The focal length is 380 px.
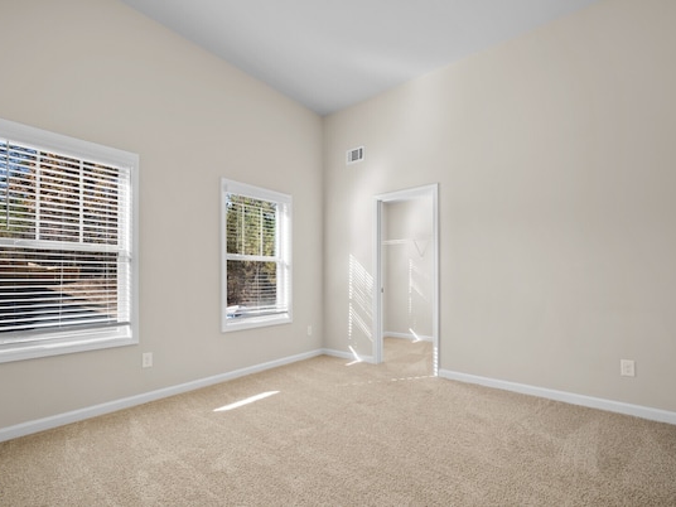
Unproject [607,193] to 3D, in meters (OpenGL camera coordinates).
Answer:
(2.17, 0.48, -3.11)

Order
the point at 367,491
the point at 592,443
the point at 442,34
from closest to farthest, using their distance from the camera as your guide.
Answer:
the point at 367,491
the point at 592,443
the point at 442,34

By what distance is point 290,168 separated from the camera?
4.69 metres

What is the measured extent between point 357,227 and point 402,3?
246cm

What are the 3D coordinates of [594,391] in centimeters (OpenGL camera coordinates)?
(209, -113, -314)

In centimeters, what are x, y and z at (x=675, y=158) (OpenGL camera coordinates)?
(248, 70, -284)

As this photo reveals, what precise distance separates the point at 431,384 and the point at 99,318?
10.1 ft

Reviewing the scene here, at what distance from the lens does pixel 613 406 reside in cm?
305

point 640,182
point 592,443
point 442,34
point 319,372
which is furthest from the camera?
point 319,372

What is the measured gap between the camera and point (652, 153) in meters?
2.92

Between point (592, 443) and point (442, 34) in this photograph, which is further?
point (442, 34)

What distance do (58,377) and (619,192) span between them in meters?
4.50

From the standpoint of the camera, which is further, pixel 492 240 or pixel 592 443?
pixel 492 240

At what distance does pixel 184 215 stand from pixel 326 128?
2.53 meters

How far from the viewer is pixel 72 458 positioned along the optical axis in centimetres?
222

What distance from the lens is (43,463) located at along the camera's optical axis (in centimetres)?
216

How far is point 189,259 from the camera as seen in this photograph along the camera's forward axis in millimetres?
3551

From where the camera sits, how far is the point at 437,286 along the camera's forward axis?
160 inches

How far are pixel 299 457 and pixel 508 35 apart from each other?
13.0ft

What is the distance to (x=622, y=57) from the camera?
3.06m

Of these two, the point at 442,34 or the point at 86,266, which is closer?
the point at 86,266

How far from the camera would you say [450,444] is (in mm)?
2468

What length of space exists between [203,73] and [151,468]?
3.43 metres
